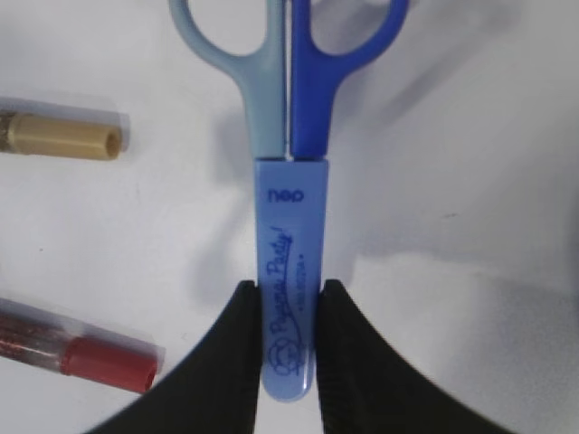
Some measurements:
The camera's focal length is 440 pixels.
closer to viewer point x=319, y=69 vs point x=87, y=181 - point x=319, y=69
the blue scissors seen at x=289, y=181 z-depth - 9.9 cm
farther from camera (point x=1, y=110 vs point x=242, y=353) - point x=1, y=110
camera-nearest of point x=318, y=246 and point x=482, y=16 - point x=318, y=246
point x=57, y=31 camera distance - 14.8 cm
